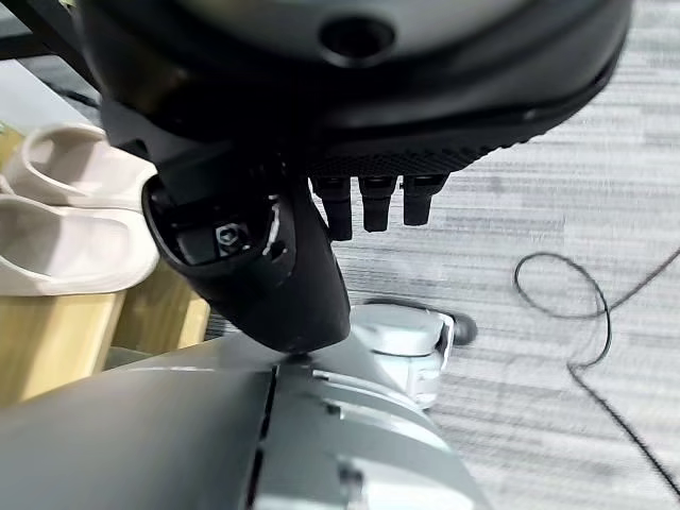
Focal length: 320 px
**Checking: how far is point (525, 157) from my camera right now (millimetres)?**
589 mm

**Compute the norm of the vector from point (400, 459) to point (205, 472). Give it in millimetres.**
45 mm

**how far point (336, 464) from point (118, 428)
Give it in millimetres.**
63 mm

